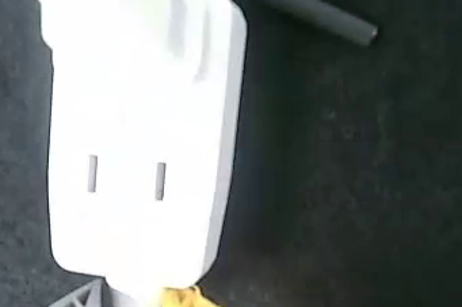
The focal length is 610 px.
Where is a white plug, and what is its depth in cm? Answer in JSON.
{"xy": [145, 50], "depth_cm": 9.7}
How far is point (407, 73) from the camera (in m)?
0.12
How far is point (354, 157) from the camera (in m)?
0.12
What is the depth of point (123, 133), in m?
0.10
